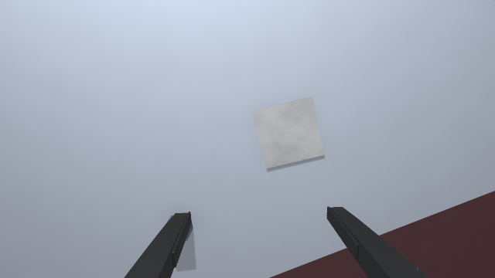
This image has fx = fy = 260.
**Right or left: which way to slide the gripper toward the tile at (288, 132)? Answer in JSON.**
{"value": "right"}

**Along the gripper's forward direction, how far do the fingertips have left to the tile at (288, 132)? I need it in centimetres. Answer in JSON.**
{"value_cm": 28.2}

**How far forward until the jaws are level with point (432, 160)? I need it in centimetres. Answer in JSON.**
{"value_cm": 27.2}

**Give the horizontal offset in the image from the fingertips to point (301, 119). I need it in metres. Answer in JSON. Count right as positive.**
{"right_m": 0.091}

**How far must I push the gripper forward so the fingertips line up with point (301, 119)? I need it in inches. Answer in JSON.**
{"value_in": 11.0}

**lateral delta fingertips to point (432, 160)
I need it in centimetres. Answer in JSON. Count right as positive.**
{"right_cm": 31.8}

